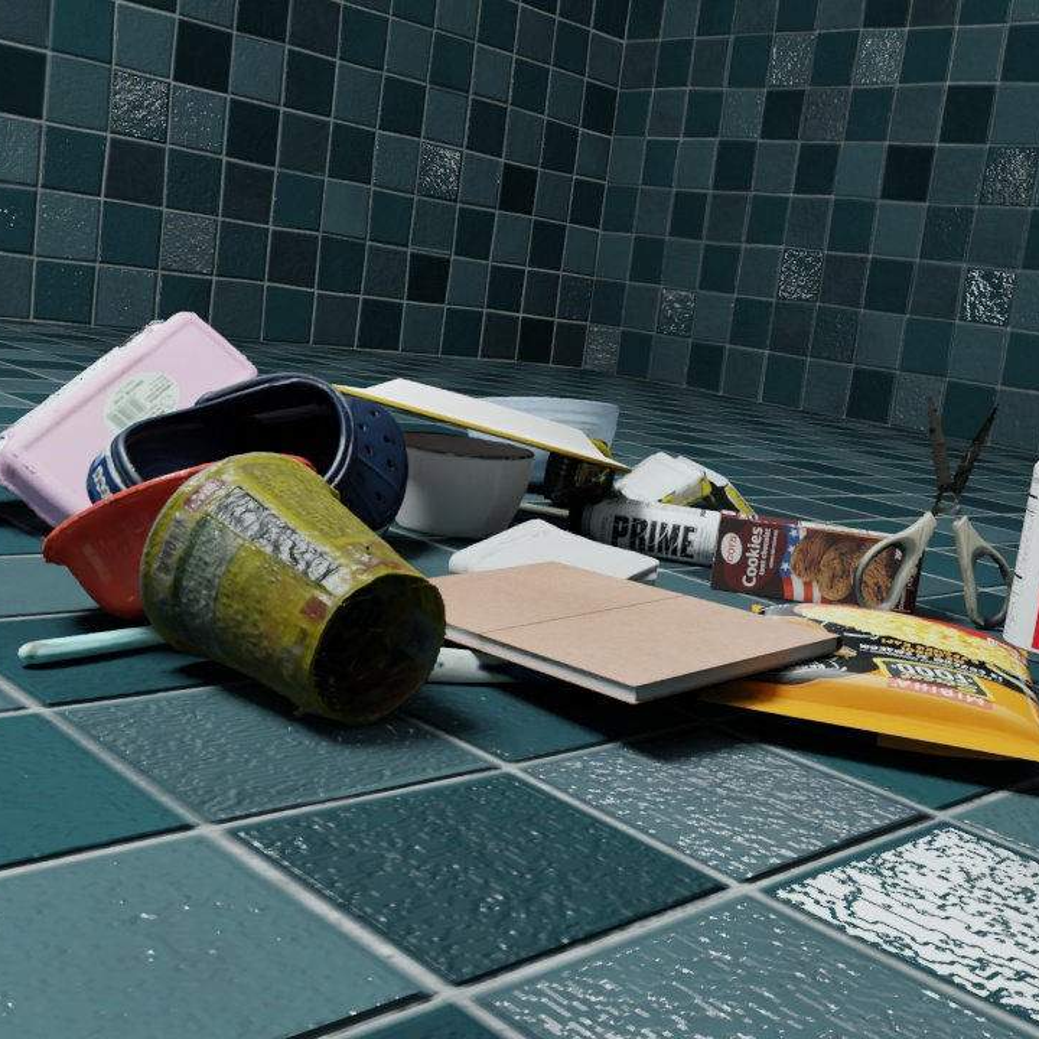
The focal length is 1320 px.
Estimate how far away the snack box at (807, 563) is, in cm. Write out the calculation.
Opposite edges: (715, 551), (896, 573)
Actual size ~ 12.7 cm
Size in pixels = sqrt((896 - 715)**2 + (573 - 551)**2) = 182 px
Distance from the camera = focal length * actual size / size in pixels = 1320 * 12.7 / 182 = 92.1 cm
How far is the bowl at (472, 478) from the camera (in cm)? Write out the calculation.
Opposite edges: (406, 485), (527, 485)
Actual size ~ 9.1 cm
Size in pixels = 527 - 406 = 121 px
Distance from the camera = focal length * actual size / size in pixels = 1320 * 9.1 / 121 = 99.3 cm
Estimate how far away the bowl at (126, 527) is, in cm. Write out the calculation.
Opposite edges: (205, 463), (132, 620)
Actual size ~ 8.3 cm
Size in pixels = sqrt((205 - 132)**2 + (620 - 463)**2) = 173 px
Distance from the camera = focal length * actual size / size in pixels = 1320 * 8.3 / 173 = 63.3 cm
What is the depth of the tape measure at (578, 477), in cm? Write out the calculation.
Opposite edges: (544, 472), (612, 493)
Actual size ~ 6.4 cm
Size in pixels = sqrt((612 - 544)**2 + (493 - 472)**2) = 71 px
Distance from the camera = focal length * actual size / size in pixels = 1320 * 6.4 / 71 = 119.0 cm
